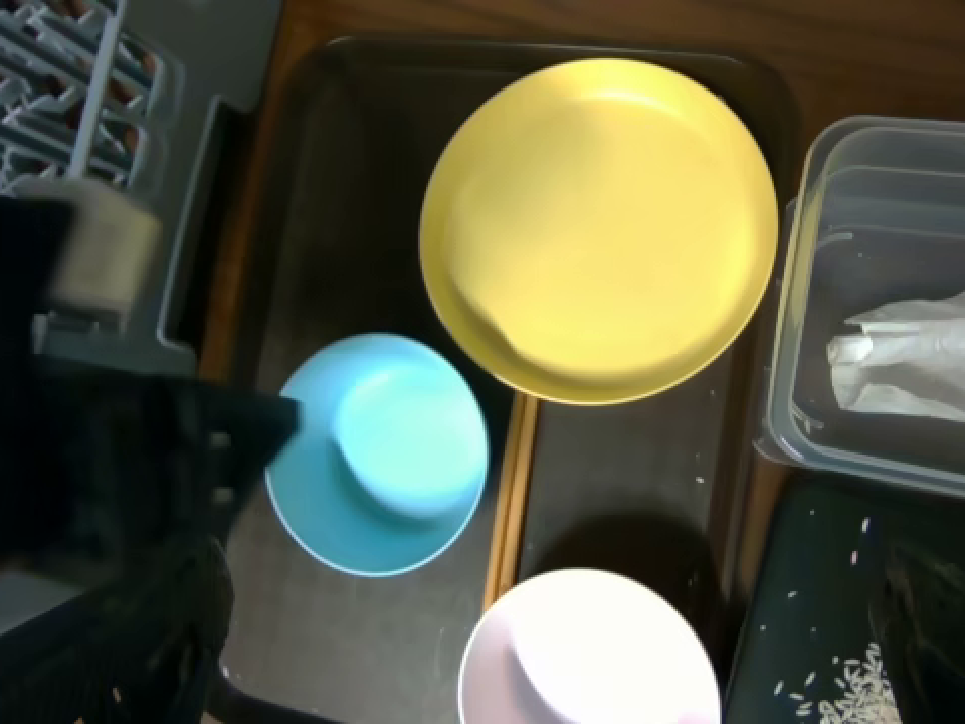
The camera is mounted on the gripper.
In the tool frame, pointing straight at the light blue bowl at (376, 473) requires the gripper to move down.
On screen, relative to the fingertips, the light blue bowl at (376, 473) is higher.
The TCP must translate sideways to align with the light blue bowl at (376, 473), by 0.095 m left.
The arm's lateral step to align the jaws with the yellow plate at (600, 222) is 0.029 m right.
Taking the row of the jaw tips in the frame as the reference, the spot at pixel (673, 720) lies below it.
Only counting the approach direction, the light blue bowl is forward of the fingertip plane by 0.236 m.
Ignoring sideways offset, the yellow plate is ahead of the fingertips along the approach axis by 0.285 m.
